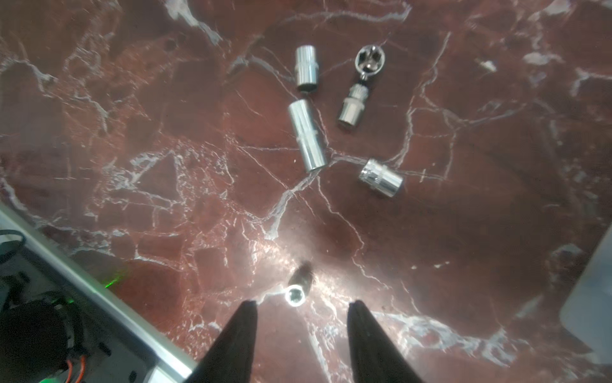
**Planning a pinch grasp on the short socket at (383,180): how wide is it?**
roughly 1.5 centimeters

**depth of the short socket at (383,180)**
roughly 14.1 centimeters

